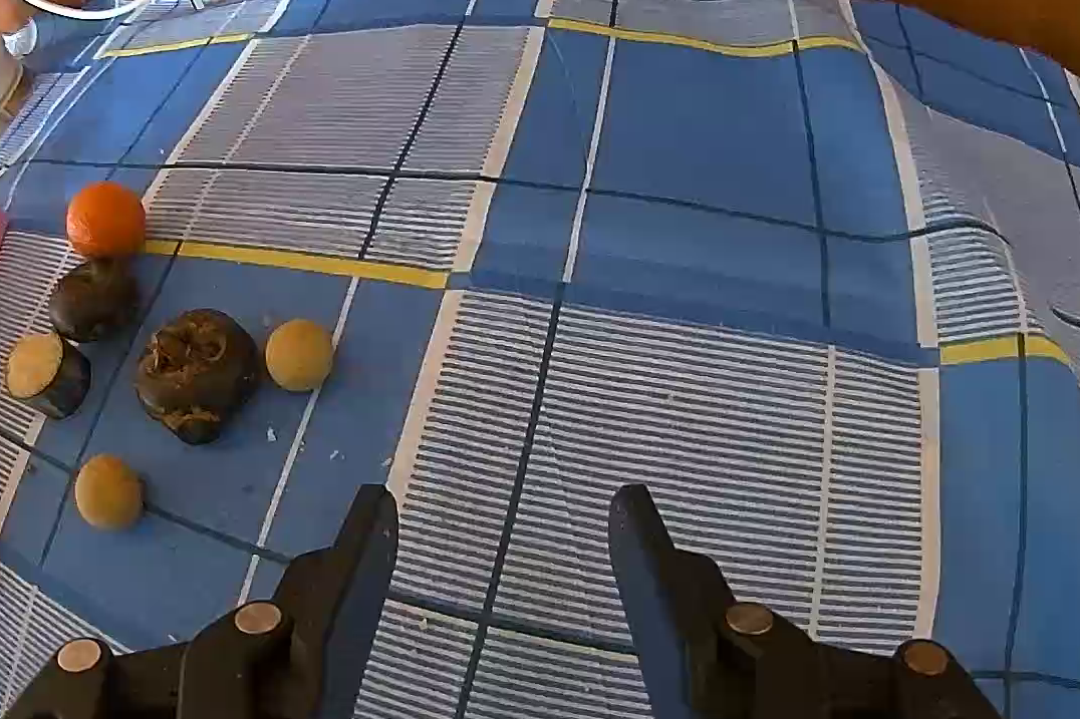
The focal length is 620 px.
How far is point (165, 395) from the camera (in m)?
0.189
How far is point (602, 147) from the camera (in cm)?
24.3
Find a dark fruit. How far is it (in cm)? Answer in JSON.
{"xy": [200, 361], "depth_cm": 19.4}
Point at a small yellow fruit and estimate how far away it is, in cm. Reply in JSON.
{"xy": [300, 347], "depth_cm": 19.8}
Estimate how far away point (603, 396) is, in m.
0.195
